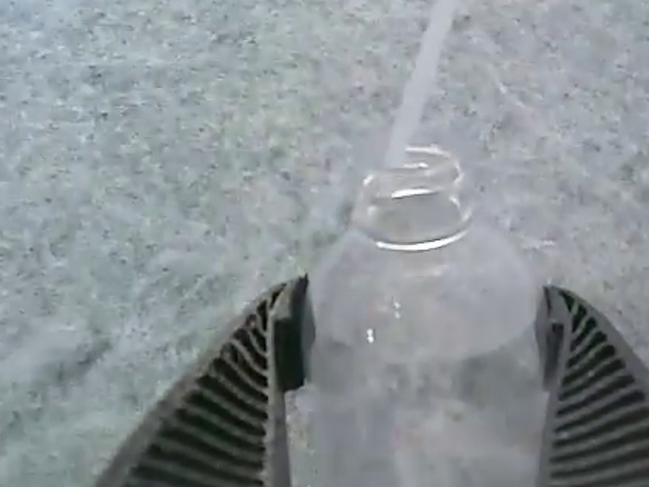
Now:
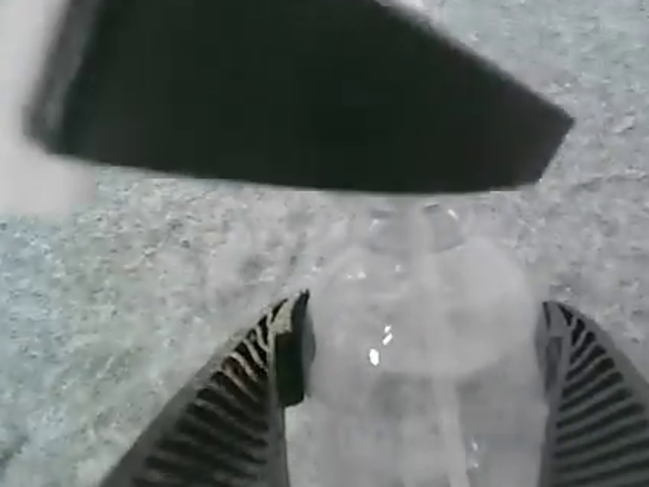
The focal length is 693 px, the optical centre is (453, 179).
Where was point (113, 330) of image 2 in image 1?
[205, 251]
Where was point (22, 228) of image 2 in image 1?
[124, 122]
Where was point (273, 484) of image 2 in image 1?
on the gripper
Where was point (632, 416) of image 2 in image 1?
on the gripper
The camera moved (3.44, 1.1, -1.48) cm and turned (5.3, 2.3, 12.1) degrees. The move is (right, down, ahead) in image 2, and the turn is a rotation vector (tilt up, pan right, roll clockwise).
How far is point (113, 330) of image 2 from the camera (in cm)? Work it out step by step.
In image 1: (205, 251)
Lens distortion: small
With the camera's turn undone = (205, 251) rotated by (-5.3, -2.3, -12.1) degrees = (197, 373)
Disparity in x = 197 - 113 = 84 px
Pixels from centre = 197 - 453 = -256 px
Depth = (focal length · move right - pixels from centre · move ahead) / disparity = (693 · 3.44 - (-256) · (-1.48)) / 84 = (2383.92 - 378.88) / 84 = 2005.04 / 84 = 23.9 cm
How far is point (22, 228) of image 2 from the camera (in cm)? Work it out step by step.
In image 1: (124, 122)
Lens distortion: small
With the camera's turn undone = (124, 122) rotated by (-5.3, -2.3, -12.1) degrees = (91, 260)
Disparity in x = 91 - 22 = 69 px
Pixels from centre = 91 - 453 = -362 px
Depth = (focal length · move right - pixels from centre · move ahead) / disparity = (693 · 3.44 - (-362) · (-1.48)) / 69 = (2383.92 - 535.76) / 69 = 1848.16 / 69 = 26.8 cm
